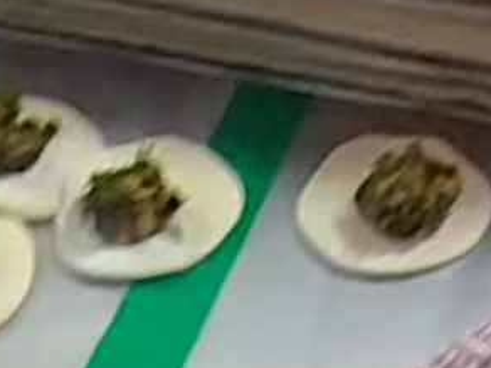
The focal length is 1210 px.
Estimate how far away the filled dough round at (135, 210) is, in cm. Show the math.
Edge pixels: (58, 213), (242, 213)
True size ≈ 9.3 cm
Size in the image = 242 - 58 = 184 px
Depth = focal length · true size / size in the image = 1210 · 9.3 / 184 = 61.2 cm
